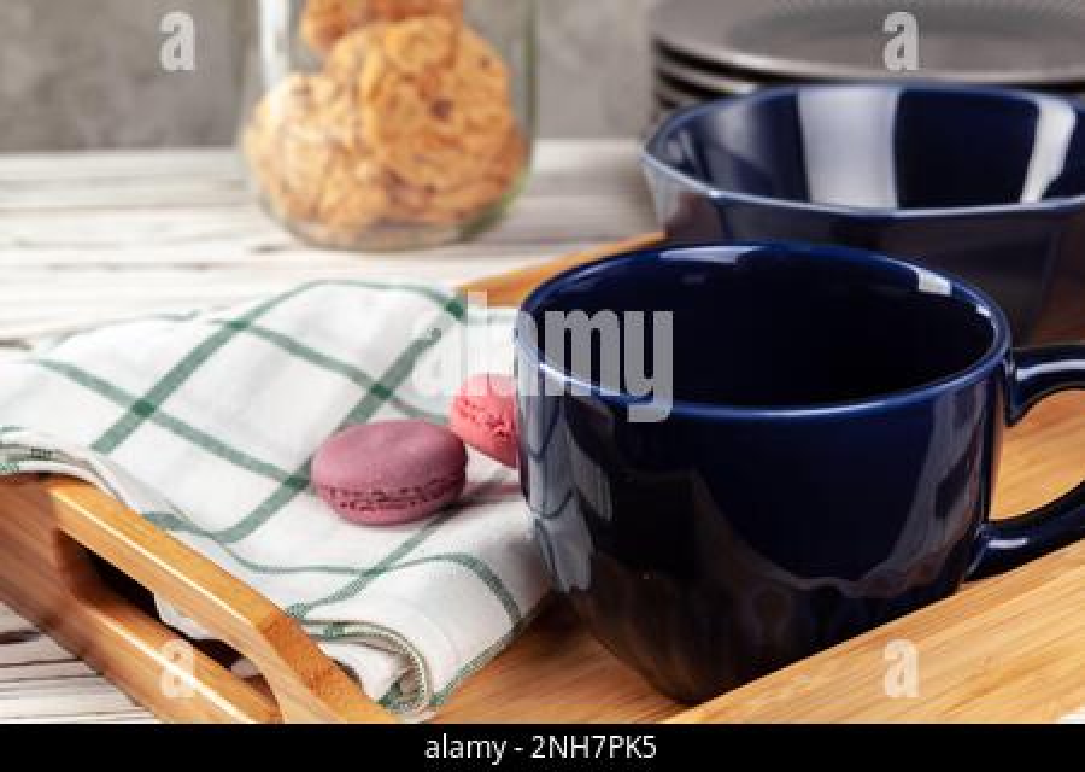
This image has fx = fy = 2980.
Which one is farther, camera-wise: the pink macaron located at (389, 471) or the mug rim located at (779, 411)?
pink macaron

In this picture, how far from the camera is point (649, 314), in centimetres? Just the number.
77.8

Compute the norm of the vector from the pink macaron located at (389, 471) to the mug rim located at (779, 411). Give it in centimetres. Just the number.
16.0

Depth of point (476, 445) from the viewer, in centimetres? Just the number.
83.4

